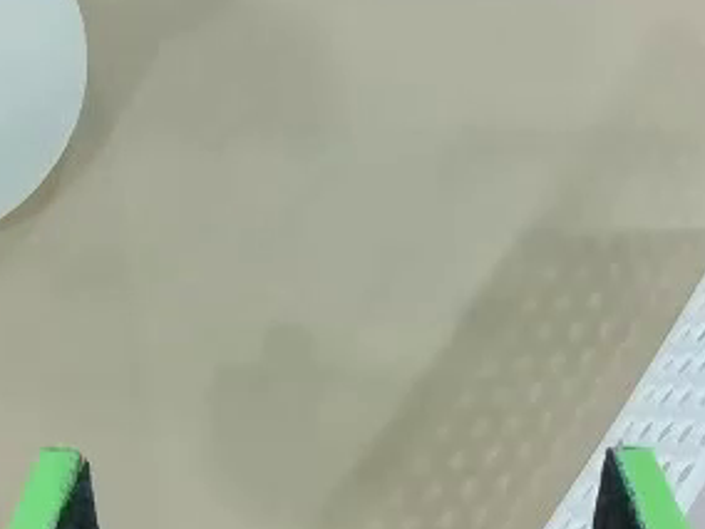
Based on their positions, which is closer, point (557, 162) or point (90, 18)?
point (90, 18)

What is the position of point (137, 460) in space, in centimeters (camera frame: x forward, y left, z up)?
(25.1, 6.1, -5.7)

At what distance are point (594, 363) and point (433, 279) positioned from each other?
61 millimetres

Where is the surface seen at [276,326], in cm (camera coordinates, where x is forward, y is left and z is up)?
(26.3, 2.2, -1.8)

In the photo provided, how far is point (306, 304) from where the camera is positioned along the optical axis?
0.265m

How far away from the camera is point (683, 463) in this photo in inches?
8.50

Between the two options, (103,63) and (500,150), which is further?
(500,150)

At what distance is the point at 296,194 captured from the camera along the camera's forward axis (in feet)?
0.878

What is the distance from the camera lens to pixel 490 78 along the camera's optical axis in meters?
0.284

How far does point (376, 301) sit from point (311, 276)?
21 mm

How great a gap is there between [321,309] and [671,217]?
0.124 meters

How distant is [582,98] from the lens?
29.1 centimetres

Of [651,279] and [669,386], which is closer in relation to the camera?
[669,386]

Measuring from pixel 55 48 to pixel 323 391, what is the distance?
0.405ft

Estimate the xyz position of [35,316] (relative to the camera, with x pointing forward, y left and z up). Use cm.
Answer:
(24.8, 9.0, -1.6)

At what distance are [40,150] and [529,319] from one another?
0.155 meters

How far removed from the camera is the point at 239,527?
0.836 feet

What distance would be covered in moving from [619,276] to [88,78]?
17.9 centimetres

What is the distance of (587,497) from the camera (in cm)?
26.3

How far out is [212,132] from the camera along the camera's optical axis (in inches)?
10.38

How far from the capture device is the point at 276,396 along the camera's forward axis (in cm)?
26.1
